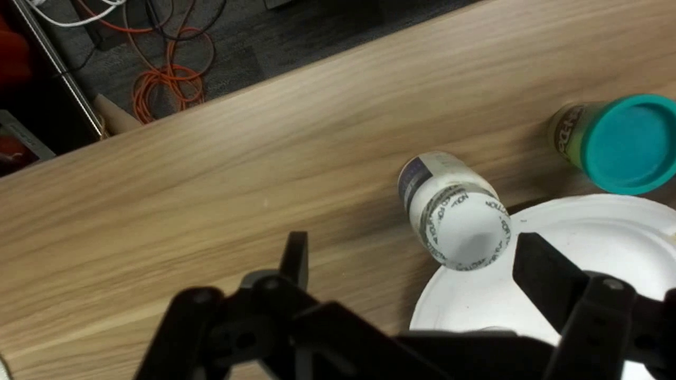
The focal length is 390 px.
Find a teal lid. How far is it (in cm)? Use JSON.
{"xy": [627, 149], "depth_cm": 19.8}
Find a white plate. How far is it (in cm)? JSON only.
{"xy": [609, 230], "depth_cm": 25.9}
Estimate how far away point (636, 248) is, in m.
0.265
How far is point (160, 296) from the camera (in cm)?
29.0
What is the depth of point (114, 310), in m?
0.294
